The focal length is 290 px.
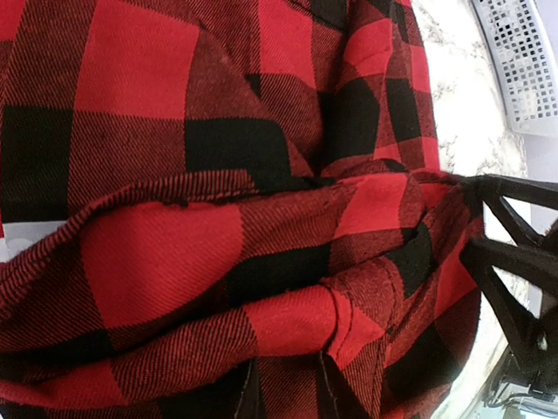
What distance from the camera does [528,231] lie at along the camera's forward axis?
0.461 ft

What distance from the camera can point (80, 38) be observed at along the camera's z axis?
2.30 inches

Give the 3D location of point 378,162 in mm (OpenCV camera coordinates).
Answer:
(38, -21, 114)

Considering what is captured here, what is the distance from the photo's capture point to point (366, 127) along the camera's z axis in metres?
0.119

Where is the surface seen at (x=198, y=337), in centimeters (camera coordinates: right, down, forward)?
(-2.1, 3.0, 6.7)

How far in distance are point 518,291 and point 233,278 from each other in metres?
0.573

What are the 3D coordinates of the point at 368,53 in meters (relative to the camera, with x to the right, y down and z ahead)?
(0.042, -0.080, 0.127)

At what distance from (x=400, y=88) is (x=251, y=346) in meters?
0.164

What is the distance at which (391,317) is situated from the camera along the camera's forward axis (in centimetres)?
10.0

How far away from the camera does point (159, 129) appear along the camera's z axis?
8.6cm

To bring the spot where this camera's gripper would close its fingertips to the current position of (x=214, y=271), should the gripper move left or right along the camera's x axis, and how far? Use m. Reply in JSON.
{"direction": "left", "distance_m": 0.019}

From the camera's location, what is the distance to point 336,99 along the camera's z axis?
0.422ft

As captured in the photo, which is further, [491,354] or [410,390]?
[491,354]

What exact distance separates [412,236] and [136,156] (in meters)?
0.113

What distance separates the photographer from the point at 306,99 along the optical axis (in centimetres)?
12.2

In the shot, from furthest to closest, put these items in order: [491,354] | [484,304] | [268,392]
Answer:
[491,354], [484,304], [268,392]

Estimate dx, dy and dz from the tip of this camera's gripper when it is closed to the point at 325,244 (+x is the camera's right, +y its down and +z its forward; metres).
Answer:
(0.013, -0.043, 0.006)

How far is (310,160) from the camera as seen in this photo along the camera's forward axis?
12.6cm

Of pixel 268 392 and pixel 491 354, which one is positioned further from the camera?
pixel 491 354

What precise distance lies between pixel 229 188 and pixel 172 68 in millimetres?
48

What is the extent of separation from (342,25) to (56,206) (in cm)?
16.1

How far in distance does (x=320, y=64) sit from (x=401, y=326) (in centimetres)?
13.2

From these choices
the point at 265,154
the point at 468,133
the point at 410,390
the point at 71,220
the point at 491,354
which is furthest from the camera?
the point at 491,354

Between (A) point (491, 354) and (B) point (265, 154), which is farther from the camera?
(A) point (491, 354)

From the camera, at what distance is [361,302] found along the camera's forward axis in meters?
0.089

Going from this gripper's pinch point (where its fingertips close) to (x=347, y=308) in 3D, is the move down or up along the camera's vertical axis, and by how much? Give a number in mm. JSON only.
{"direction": "up", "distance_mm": 25}

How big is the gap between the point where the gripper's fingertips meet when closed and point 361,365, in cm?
2.7
